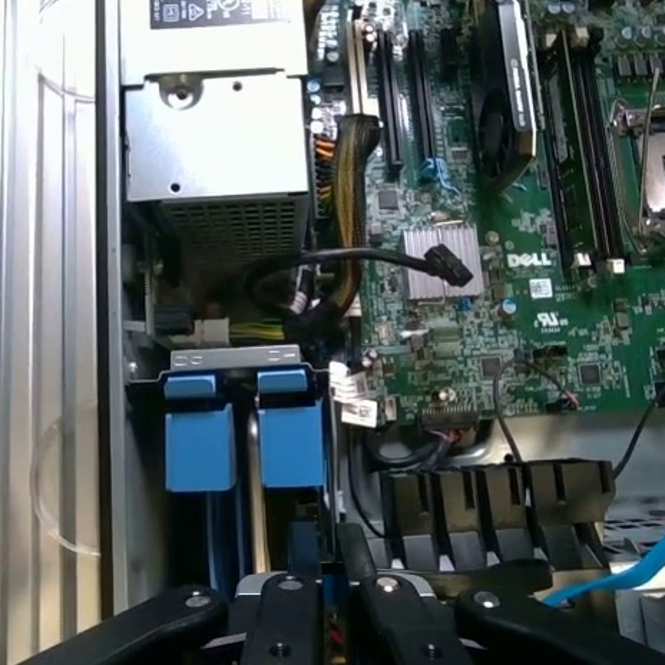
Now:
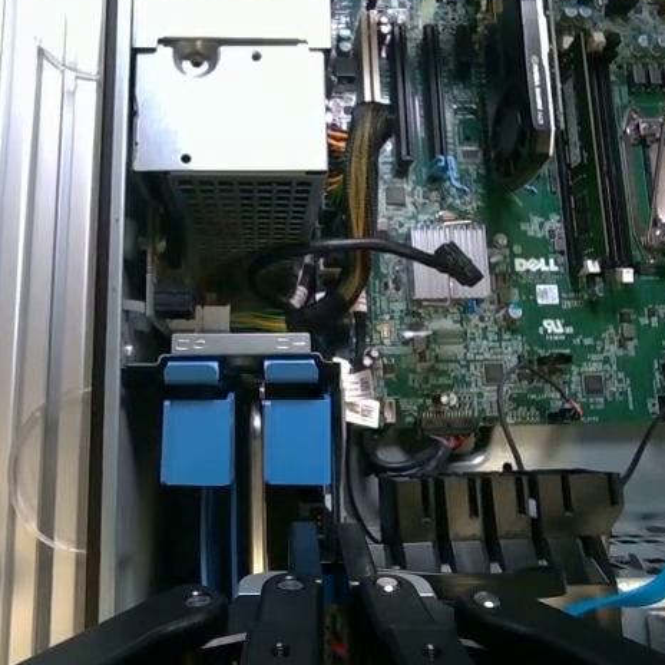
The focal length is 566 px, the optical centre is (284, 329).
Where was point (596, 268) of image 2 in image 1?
[587, 261]
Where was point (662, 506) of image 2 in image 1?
[661, 490]
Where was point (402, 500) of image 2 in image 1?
[399, 496]
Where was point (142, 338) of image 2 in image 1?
[146, 354]
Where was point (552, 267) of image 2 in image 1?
[545, 261]
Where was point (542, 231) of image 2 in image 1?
[533, 226]
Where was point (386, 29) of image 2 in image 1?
[371, 37]
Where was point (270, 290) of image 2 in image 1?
[269, 299]
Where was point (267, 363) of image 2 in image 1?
[260, 375]
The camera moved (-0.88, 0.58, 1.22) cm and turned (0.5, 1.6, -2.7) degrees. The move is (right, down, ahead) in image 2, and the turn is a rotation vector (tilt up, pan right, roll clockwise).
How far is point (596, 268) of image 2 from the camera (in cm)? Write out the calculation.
Same point in image 1: (587, 261)
Lens distortion: small
With the camera's turn undone = (587, 261) rotated by (-0.5, -1.6, 2.7) degrees = (569, 281)
Shift in x = 569 - 596 = -27 px
Pixels from centre = 569 - 284 = 285 px
Depth = (focal length × move right - pixels from centre × move ahead) / shift = (566 × (-0.88) - 285 × 1.22) / (-27) = (-498.08 - 347.7) / (-27) = -845.78 / (-27) = 31.3 cm
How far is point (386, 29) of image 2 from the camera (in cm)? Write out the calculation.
Same point in image 1: (371, 37)
Lens distortion: small
With the camera's turn undone = (371, 37) rotated by (-0.5, -1.6, 2.7) degrees = (368, 48)
Shift in y = 48 - 29 = 19 px
Pixels from centre = 48 - 329 = -281 px
Depth = (focal length × move down - pixels from centre × move ahead) / shift = (566 × 0.58 - (-281) × 1.22) / 19 = (328.28 - (-342.82)) / 19 = 671.1 / 19 = 35.3 cm
